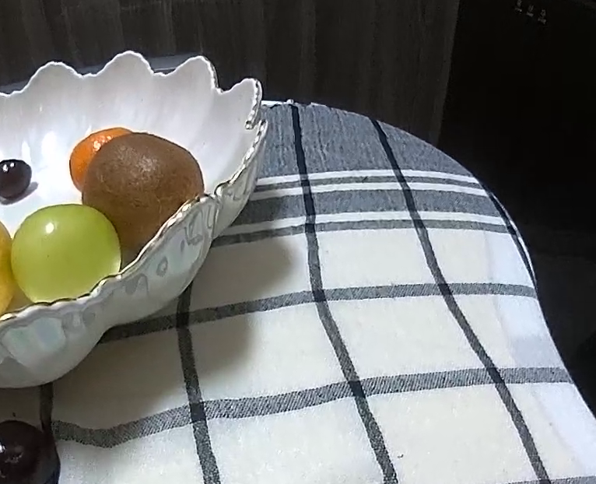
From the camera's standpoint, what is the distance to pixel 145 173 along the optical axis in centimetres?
20.2

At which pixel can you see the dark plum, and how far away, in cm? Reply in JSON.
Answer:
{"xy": [16, 456], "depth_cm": 12.8}

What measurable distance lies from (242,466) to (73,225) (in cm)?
11.4

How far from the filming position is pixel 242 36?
0.721 metres

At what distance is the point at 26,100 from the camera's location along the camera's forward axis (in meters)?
0.304

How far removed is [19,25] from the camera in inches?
24.90

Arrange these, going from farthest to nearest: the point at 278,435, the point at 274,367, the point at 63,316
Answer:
the point at 274,367, the point at 278,435, the point at 63,316

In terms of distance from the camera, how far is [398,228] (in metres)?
0.269

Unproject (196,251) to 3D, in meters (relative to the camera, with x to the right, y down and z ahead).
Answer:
(-0.035, 0.003, 0.164)

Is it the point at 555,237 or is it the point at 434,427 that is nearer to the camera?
the point at 434,427

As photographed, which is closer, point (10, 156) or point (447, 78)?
point (10, 156)

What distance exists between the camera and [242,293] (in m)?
0.221

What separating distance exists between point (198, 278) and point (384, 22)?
2.169 feet

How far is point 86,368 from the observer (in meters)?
0.180

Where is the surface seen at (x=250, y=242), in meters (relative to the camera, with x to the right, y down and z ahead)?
(-0.024, 0.000, 0.252)

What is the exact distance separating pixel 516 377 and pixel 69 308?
0.583 feet

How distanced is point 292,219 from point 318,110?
0.167 meters

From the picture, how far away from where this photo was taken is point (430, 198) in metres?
0.297
